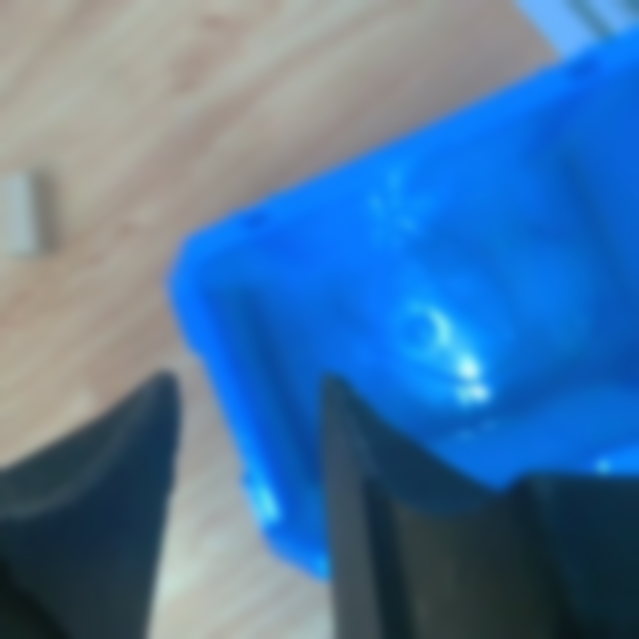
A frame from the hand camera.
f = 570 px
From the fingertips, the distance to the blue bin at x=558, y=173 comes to 9.7 inches.
